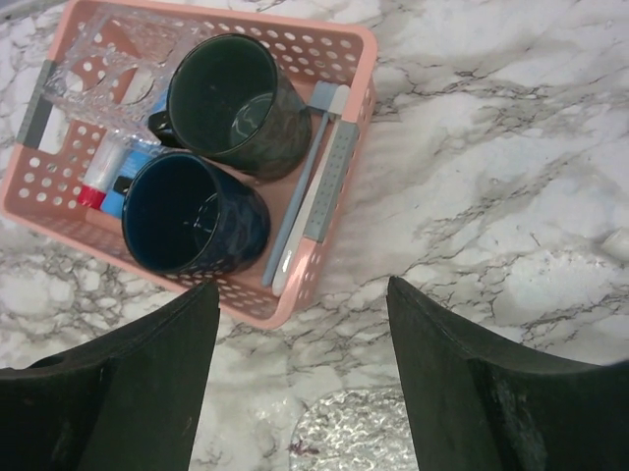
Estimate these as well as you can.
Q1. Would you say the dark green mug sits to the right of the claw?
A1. No.

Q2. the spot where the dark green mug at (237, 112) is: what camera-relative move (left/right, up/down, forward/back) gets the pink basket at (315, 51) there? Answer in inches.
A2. Left by 2.7 inches, then down by 1.2 inches, then forward by 1.9 inches.

